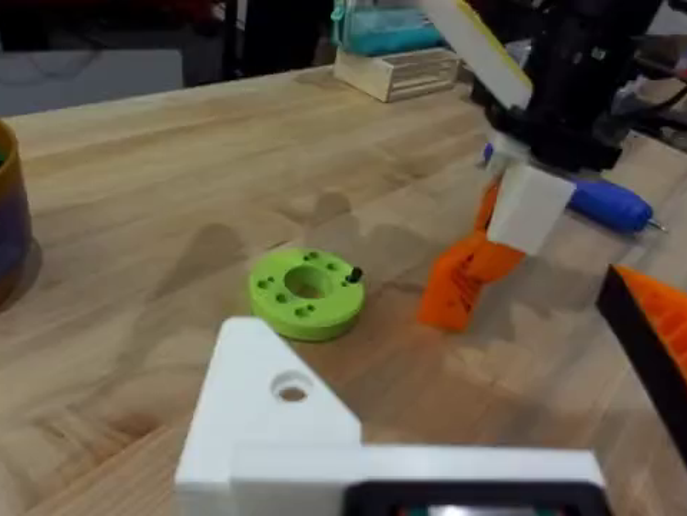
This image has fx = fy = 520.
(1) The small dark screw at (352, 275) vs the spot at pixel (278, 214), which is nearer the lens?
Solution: The small dark screw at (352, 275) is closer.
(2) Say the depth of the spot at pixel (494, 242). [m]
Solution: The spot at pixel (494, 242) sits about 0.342 m away.
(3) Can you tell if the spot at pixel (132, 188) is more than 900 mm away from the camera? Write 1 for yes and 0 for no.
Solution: 0
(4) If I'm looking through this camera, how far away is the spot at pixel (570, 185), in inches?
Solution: Depth: 12.3 in.
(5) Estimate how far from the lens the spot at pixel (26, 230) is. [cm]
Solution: 34.5 cm.
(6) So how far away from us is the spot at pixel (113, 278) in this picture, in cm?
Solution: Roughly 39.2 cm.
